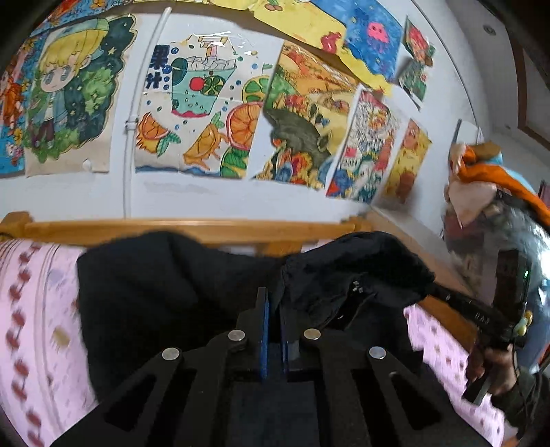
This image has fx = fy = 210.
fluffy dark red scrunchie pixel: Not in frame.
